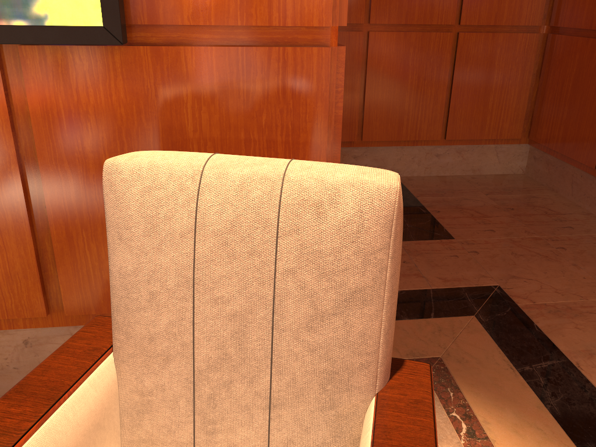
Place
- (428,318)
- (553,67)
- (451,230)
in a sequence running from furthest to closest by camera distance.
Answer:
(553,67) → (451,230) → (428,318)

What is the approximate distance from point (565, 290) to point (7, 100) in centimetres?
235

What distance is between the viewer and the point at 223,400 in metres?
0.95

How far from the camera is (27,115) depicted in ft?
4.25

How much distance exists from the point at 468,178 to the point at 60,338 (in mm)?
3132

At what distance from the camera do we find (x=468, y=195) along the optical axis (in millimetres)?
3541

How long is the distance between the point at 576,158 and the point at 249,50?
282 centimetres

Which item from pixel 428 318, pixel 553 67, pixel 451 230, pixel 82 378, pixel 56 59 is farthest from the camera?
pixel 553 67

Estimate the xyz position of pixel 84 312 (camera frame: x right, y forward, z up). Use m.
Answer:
(-0.62, 1.49, -0.32)

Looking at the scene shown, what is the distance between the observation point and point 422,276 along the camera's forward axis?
8.17 ft

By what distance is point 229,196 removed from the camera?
0.88 m

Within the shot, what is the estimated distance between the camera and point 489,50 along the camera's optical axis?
359 cm

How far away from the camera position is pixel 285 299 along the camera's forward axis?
88 centimetres

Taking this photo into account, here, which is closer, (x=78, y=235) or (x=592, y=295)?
(x=78, y=235)

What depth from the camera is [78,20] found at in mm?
1155

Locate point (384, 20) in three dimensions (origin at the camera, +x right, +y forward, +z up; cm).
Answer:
(57, 342, 121)

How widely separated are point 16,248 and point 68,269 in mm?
145

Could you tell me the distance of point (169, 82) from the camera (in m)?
1.29

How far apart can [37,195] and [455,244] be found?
7.02 ft

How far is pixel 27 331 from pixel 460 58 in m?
3.14

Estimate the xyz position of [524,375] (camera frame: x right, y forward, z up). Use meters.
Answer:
(0.81, 1.84, -0.62)

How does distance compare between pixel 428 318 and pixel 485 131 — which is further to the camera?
pixel 485 131

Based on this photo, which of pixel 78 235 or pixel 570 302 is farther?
pixel 570 302
